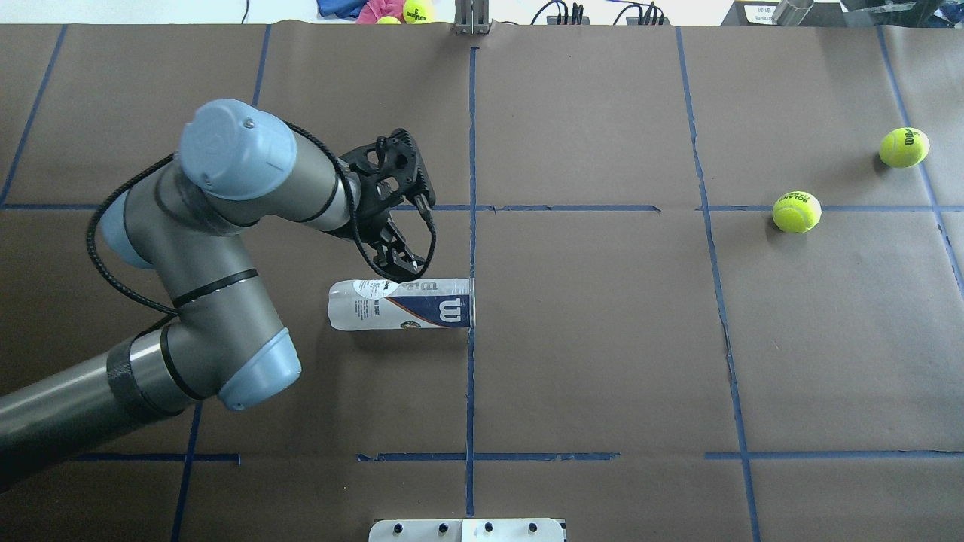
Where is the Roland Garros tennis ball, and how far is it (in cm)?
(794, 211), 83.7 cm
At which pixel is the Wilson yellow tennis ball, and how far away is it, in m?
(901, 147), 0.891 m
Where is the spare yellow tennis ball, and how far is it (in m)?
(415, 11), 1.120 m
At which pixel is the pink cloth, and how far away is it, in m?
(374, 10), 1.159 m
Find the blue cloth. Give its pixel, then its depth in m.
(328, 9), 1.174 m
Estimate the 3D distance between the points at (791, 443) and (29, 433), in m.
0.893
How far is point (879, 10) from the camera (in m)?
1.175
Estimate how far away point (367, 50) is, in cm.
102.1
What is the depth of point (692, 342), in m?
0.821
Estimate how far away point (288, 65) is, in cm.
99.0
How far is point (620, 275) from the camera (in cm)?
85.7
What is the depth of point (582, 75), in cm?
99.7
